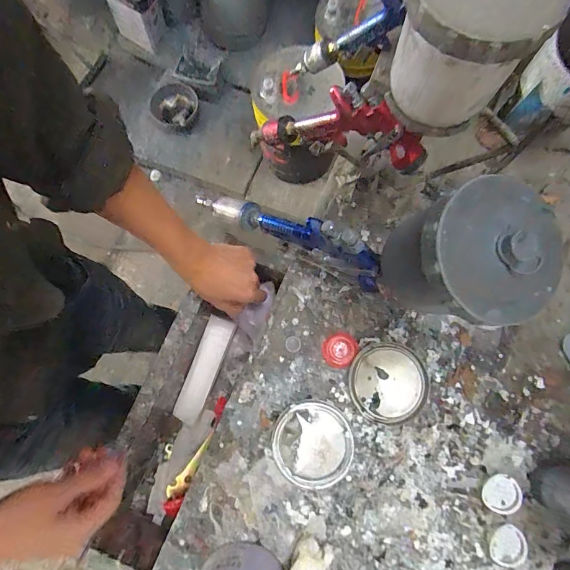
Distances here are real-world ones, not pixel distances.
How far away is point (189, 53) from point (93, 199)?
1298 mm

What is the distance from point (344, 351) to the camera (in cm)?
47.0

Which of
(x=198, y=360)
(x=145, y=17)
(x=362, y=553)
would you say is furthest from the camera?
(x=145, y=17)

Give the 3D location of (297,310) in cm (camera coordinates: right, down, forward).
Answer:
(1.6, 3.3, 49.8)

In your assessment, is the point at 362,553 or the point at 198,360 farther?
the point at 198,360

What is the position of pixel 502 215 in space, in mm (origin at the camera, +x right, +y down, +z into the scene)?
(144, -46, 249)

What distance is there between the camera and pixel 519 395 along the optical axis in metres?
0.477

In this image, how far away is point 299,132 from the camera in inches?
20.18

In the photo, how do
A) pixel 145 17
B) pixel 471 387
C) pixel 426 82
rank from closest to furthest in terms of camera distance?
1. pixel 426 82
2. pixel 471 387
3. pixel 145 17

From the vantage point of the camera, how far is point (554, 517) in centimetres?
44.5

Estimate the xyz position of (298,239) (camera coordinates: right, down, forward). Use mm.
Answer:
(17, -55, 455)

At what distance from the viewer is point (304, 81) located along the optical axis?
1042mm

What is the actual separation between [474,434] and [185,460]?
0.461 meters

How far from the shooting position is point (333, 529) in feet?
1.434

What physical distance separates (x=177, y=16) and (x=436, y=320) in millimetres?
1530

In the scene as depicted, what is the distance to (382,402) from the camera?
461 millimetres

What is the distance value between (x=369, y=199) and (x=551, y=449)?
1.281 ft

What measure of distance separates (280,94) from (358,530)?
106.5cm

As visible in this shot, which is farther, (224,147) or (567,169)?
(224,147)

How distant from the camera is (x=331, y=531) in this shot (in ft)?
1.432

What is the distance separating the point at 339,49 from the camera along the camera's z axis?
1.799ft

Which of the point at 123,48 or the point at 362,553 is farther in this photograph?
the point at 123,48

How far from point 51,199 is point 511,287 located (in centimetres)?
41.2
